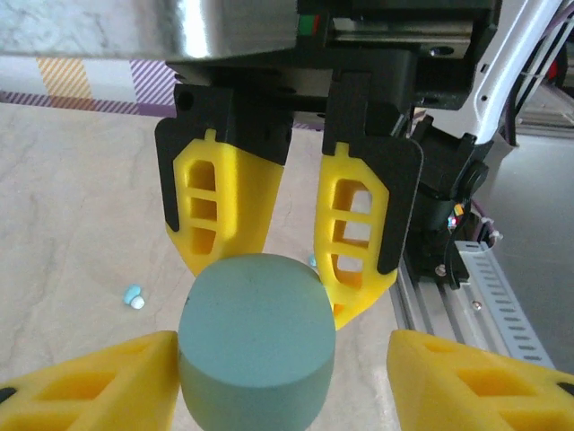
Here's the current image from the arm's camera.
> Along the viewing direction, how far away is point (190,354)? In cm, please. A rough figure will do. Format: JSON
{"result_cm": 8}
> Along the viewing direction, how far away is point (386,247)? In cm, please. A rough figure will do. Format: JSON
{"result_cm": 10}
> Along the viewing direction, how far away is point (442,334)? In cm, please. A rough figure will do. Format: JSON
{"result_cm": 36}
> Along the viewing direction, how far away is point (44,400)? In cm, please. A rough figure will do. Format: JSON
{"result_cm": 6}
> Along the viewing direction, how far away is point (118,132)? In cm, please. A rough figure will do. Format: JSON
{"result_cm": 59}
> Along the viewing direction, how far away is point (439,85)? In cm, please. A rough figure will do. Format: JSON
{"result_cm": 10}
